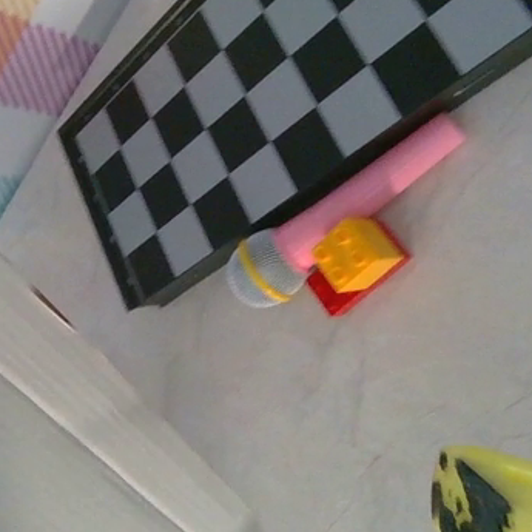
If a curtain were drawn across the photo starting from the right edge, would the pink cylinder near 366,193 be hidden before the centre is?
yes
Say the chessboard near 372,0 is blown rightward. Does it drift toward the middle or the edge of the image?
the edge
